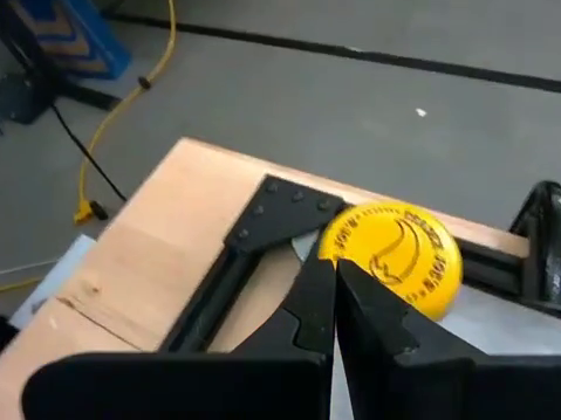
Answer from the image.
Prompt: Is the black frame rail at pixel (241, 268) leftwards compared to the claw? Answer yes or no.
Response: yes

Prompt: Question for the scene: gripper goes 29 centimetres ahead in its facing direction — is the black frame rail at pixel (241, 268) still beyond it? Answer yes or no.
Response: no

